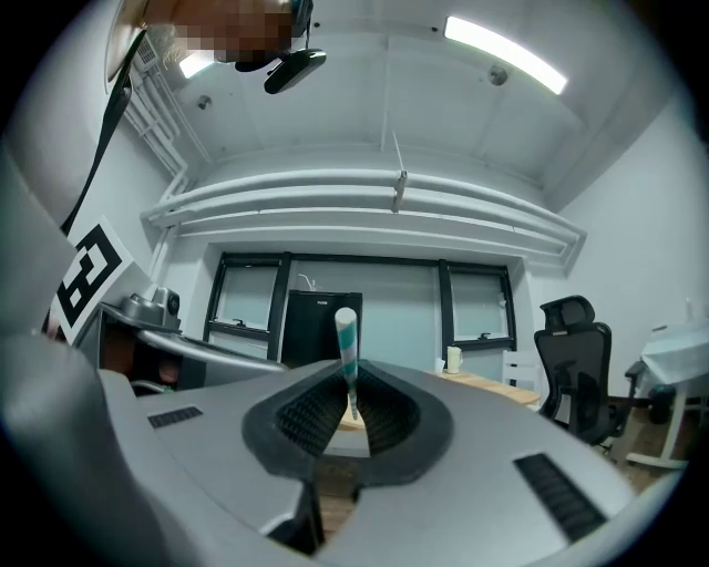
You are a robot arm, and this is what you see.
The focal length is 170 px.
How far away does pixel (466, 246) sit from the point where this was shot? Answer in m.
The distance between the lens and pixel (466, 246) is 1.438 m.
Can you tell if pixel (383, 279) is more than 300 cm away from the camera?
no
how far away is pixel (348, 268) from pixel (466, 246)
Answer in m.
The straight-line distance between pixel (466, 246) and pixel (348, 268) is 1.221 m.
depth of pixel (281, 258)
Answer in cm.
Measured from the camera, pixel (281, 258) is 170.3 cm away.
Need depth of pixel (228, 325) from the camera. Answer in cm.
The estimated depth of pixel (228, 325) from the camera is 153.2 cm.
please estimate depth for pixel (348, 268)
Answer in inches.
Pixel (348, 268) appears at a camera distance of 69.0 in.
